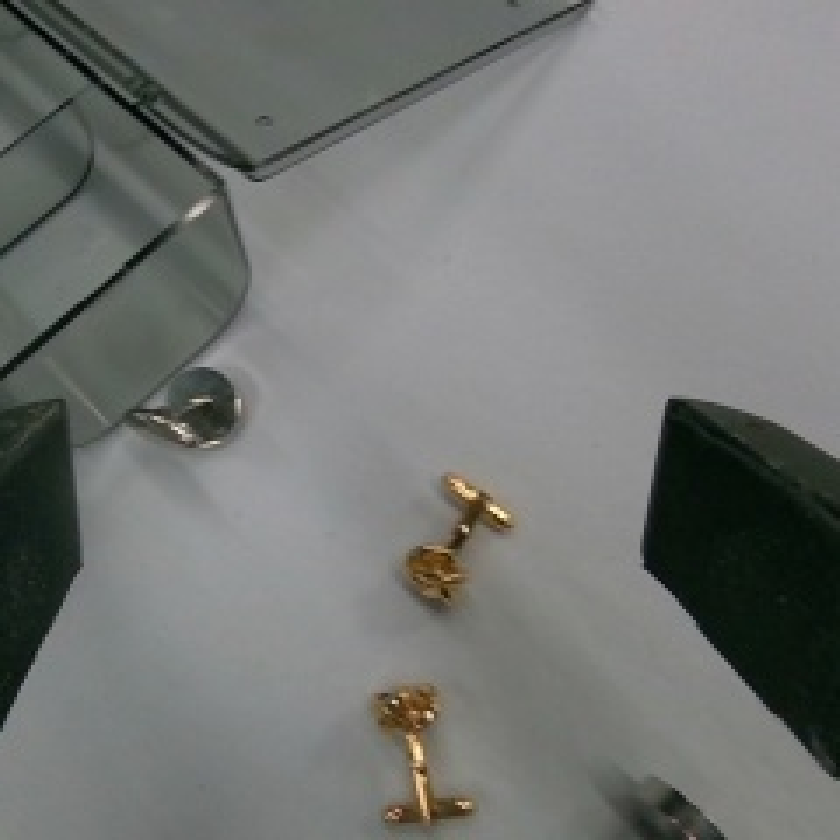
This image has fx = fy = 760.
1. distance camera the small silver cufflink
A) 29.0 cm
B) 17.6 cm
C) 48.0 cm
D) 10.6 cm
B) 17.6 cm
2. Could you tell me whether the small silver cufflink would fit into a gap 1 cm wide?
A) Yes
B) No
B) No
